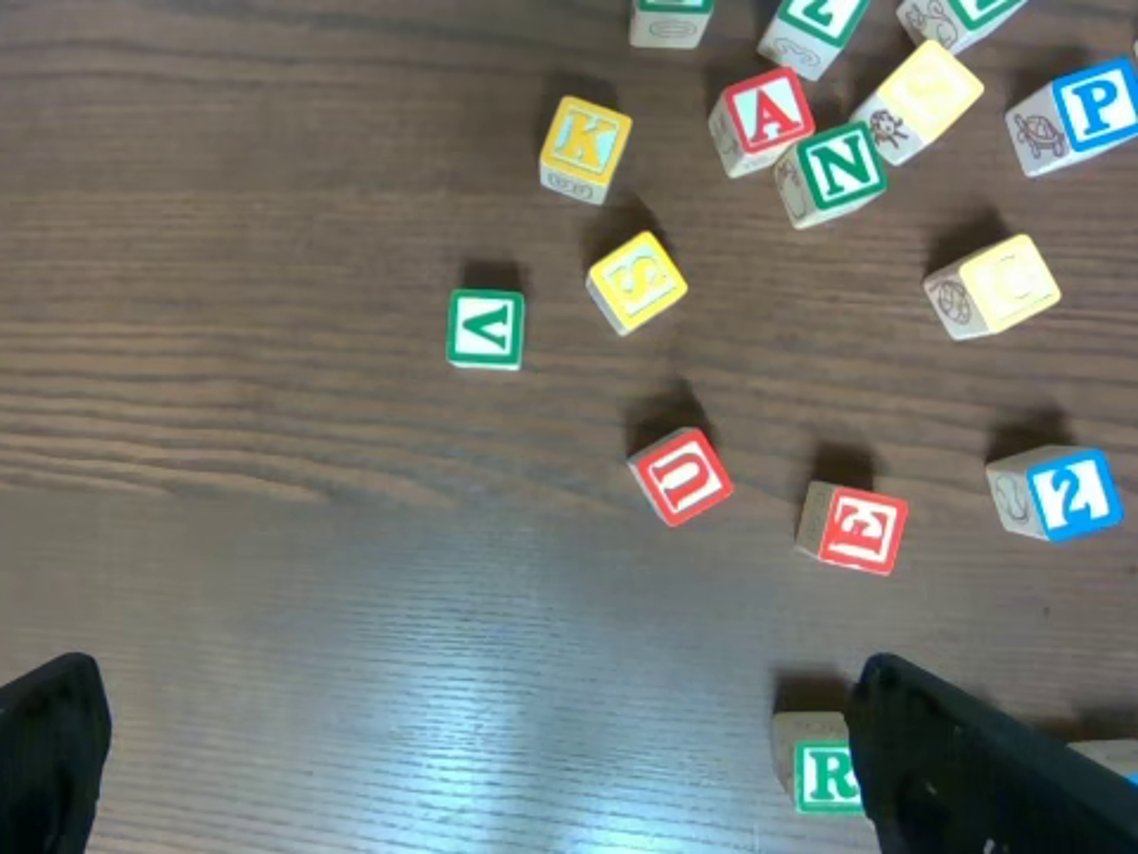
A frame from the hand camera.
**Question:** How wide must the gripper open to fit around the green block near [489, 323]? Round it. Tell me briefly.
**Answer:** I'd estimate 0.03 meters.

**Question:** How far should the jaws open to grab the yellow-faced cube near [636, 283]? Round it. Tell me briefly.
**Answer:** roughly 0.03 meters

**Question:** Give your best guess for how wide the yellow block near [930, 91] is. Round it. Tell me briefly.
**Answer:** 0.03 meters or so.

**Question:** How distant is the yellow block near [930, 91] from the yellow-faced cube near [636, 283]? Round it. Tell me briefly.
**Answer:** Close to 0.14 meters.

